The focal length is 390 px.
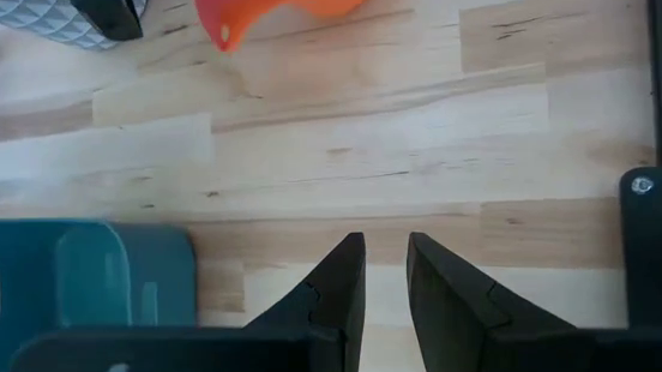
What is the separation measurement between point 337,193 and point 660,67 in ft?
0.719

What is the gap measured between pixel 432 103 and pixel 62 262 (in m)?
0.405

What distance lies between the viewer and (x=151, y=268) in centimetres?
30.0

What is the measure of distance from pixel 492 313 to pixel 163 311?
0.303 m

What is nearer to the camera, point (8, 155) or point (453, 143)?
point (453, 143)

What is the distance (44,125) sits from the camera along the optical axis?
44.2cm

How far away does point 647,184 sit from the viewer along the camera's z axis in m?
0.204

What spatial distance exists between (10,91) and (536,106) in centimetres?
55.4

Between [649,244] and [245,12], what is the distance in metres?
0.274

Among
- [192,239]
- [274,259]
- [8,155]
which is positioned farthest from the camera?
[8,155]

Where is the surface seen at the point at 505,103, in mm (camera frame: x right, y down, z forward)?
(119, -56, 259)

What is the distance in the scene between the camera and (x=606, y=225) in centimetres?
23.6

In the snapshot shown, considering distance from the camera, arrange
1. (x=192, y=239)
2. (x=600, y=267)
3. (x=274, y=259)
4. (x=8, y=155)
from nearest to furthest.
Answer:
(x=600, y=267)
(x=274, y=259)
(x=192, y=239)
(x=8, y=155)

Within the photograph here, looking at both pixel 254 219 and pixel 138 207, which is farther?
pixel 138 207

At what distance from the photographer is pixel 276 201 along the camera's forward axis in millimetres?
328

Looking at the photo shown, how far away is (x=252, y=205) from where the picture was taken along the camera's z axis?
13.28 inches

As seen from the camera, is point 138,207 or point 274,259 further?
point 138,207

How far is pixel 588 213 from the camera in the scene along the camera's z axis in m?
0.240

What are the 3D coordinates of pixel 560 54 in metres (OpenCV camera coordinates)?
(0.151, -0.086, 0.245)

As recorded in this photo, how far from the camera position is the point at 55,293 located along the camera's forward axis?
0.416 meters

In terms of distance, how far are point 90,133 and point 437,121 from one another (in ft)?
1.160

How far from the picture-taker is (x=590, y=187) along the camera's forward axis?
239mm

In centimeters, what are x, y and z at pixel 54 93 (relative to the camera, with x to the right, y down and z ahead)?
(-30.1, -10.1, 43.6)
